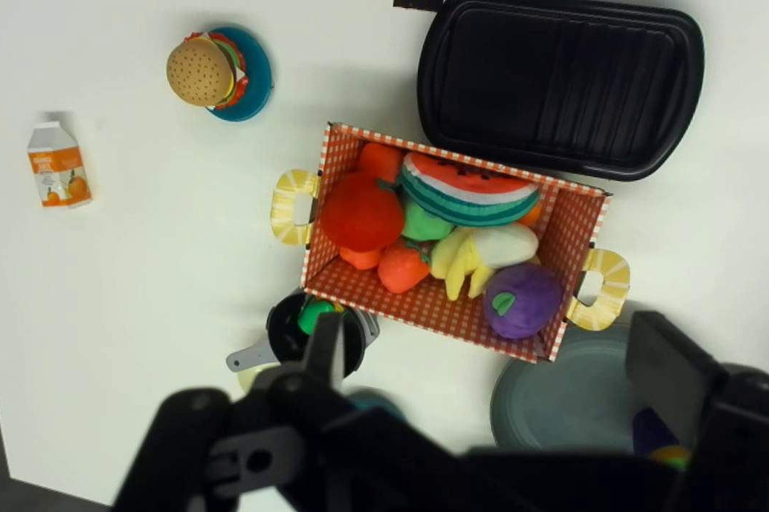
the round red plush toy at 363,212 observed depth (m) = 0.499
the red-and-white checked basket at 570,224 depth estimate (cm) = 51.9
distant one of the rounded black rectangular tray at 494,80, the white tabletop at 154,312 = white tabletop
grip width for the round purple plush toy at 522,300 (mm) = 77
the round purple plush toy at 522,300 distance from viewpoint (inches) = 19.6
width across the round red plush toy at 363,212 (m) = 0.079
